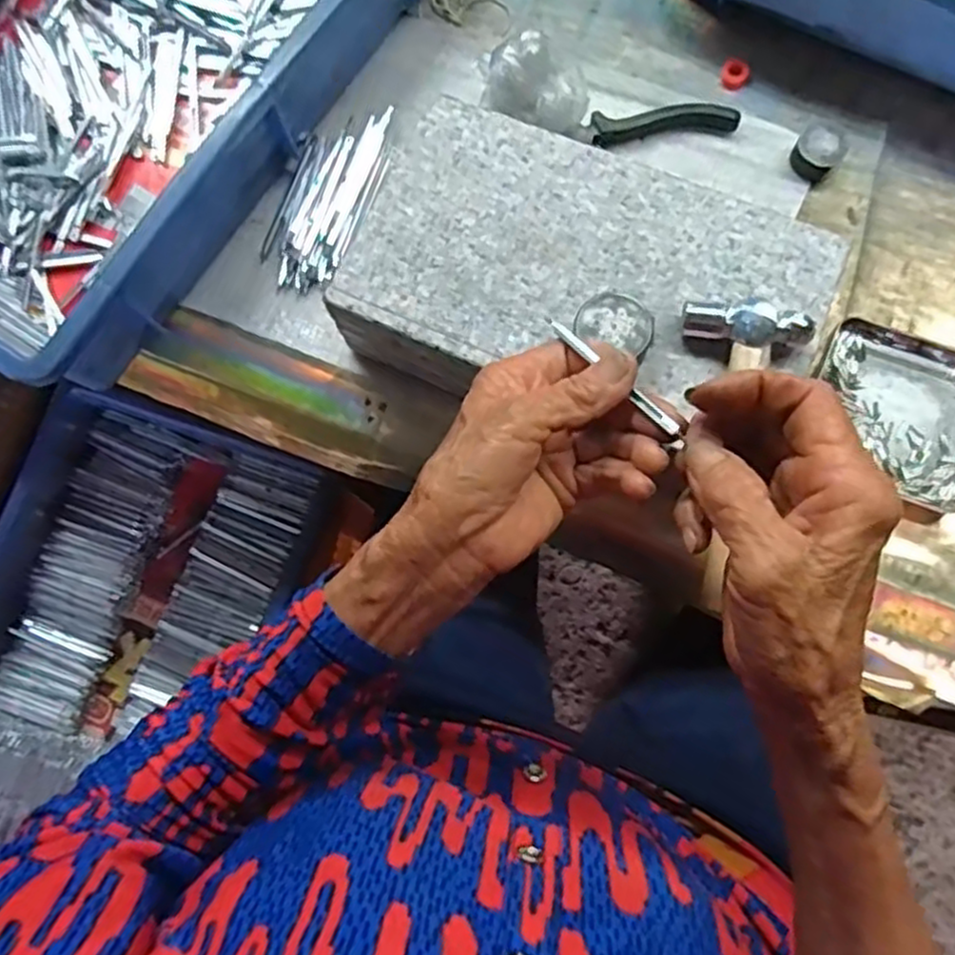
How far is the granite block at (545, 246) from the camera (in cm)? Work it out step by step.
Edge pixels: (388, 163), (825, 316)
Real span ≈ 26.2 cm
Apparent span = √((825 - 388)² + (316 - 163)²) = 463 px
Focal length ≈ 730 px
Distance = focal length × real span / apparent span = 730 × 26.2 / 463 = 41.3 cm
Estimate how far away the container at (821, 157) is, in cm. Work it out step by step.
Edge pixels: (834, 128), (799, 177)
Real span ≈ 3.8 cm
Apparent span = √((834 - 799)² + (177 - 128)²) = 60 px
Distance = focal length × real span / apparent span = 730 × 3.8 / 60 = 46.2 cm
